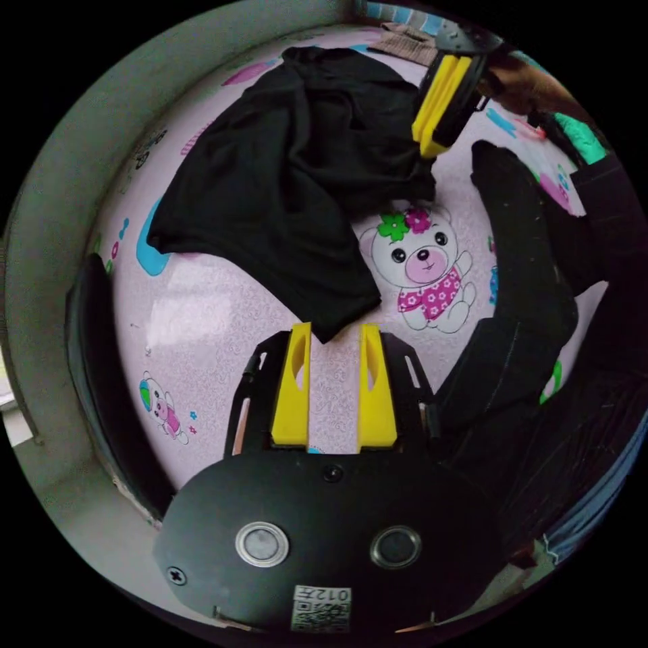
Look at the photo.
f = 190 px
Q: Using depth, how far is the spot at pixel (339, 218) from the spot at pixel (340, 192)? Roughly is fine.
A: 30 mm
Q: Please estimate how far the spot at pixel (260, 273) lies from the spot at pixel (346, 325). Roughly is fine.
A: 99 mm
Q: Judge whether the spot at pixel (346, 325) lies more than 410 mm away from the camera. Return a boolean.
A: False
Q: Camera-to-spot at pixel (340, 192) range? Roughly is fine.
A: 144 mm
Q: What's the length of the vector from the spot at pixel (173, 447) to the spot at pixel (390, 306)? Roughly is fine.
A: 408 mm
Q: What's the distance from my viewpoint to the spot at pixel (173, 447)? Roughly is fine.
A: 233 mm
